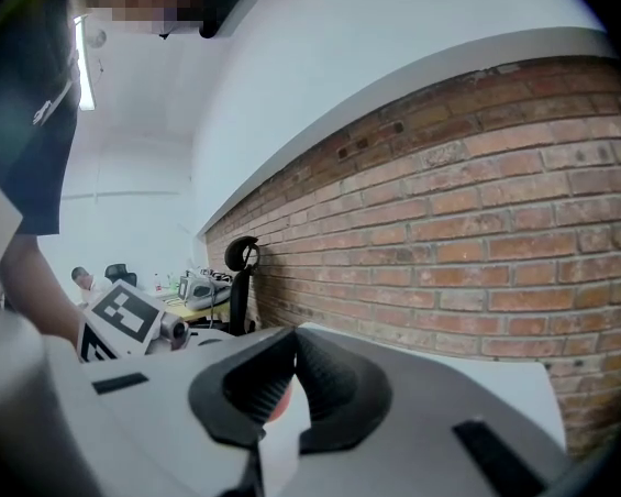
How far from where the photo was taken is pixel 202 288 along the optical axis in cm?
90.1

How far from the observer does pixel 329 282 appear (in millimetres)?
579

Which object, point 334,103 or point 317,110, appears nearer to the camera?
point 334,103

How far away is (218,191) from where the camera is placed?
3.243 feet

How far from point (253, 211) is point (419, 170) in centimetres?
84.1

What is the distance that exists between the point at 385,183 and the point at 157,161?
2705mm

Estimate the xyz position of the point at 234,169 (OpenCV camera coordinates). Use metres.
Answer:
(-0.385, -0.404, 0.767)

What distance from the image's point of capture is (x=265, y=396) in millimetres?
71

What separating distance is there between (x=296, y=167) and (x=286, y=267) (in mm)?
433

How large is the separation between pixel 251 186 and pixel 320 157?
0.398m

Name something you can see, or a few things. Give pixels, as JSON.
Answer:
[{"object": "apple", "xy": [283, 404]}]

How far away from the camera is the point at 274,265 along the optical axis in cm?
81.6

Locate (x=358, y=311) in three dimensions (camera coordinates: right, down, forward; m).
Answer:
(0.153, 0.198, 0.500)

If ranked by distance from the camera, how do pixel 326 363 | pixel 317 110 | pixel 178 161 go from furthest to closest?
pixel 178 161 > pixel 317 110 > pixel 326 363

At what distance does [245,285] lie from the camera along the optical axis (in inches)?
26.47

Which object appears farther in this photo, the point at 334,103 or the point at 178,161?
the point at 178,161

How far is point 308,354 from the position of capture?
0.301 feet

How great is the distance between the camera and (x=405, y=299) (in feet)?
1.312
